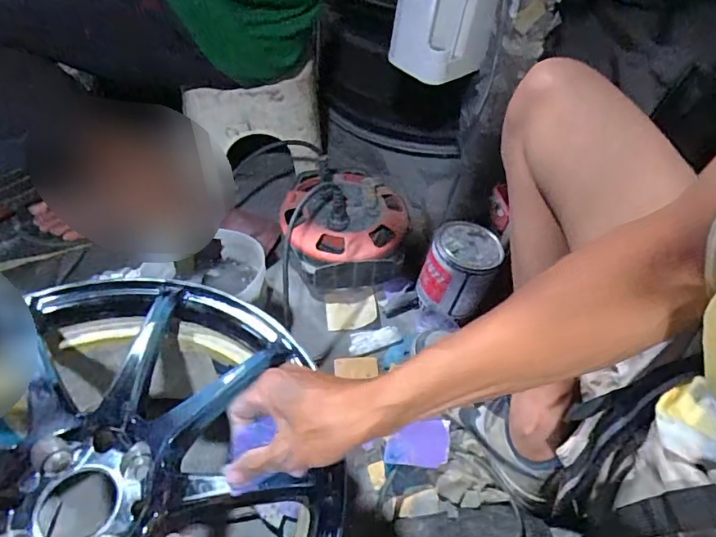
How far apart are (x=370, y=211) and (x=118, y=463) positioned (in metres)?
0.490

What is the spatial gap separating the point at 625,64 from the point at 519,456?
1087mm

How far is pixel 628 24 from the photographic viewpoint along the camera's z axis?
3.830 ft

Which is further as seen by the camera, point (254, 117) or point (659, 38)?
point (659, 38)

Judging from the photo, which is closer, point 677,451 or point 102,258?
point 677,451

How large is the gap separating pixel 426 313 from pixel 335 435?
16.48 inches

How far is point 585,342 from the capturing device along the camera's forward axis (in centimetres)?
33.6

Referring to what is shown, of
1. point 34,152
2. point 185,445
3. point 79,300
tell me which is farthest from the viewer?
point 34,152

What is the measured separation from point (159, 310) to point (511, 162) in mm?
401

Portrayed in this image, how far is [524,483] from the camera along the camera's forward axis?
1.924 feet

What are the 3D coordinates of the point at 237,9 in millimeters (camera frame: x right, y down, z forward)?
(-149, -323, 641)

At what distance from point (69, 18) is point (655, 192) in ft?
2.181

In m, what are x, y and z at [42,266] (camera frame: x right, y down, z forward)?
(-0.474, -0.003, 0.792)

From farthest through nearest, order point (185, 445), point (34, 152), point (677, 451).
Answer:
point (34, 152), point (185, 445), point (677, 451)

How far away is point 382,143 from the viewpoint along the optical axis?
103.6cm

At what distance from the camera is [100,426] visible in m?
0.459

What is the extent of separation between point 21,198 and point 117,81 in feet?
0.767

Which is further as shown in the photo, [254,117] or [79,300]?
[254,117]

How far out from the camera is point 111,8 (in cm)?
60.6

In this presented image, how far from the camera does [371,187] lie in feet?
2.527

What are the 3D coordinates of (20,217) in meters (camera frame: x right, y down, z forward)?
(-0.520, -0.079, 0.812)

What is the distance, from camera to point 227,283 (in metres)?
0.755

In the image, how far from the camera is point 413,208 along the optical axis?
98.8 centimetres
